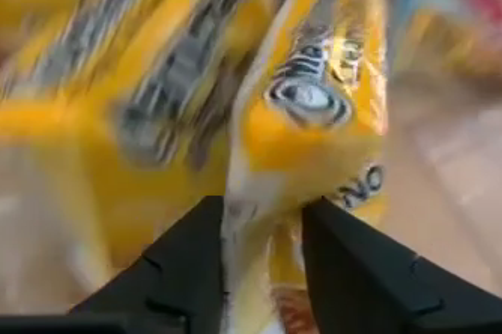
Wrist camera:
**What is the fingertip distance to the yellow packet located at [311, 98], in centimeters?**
3.2 centimeters

